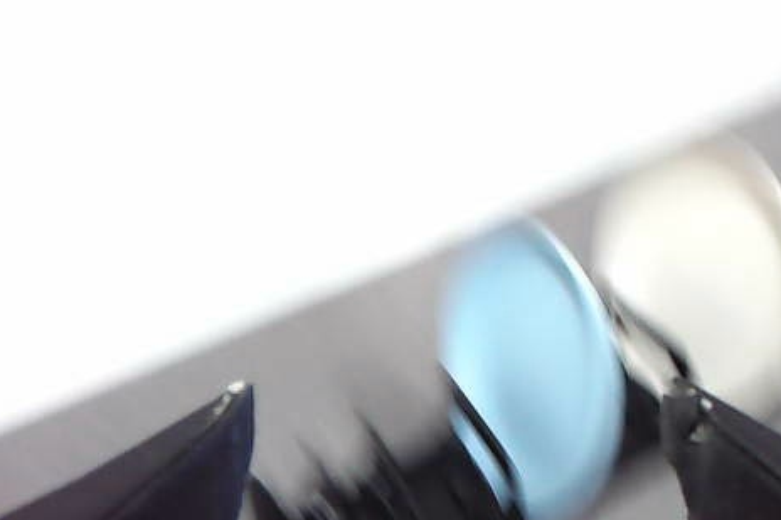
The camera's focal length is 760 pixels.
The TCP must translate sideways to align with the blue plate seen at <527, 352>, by 51 millimeters right.
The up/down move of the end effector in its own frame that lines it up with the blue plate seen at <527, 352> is 200 millimeters down.
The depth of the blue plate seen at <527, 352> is 574 millimeters.
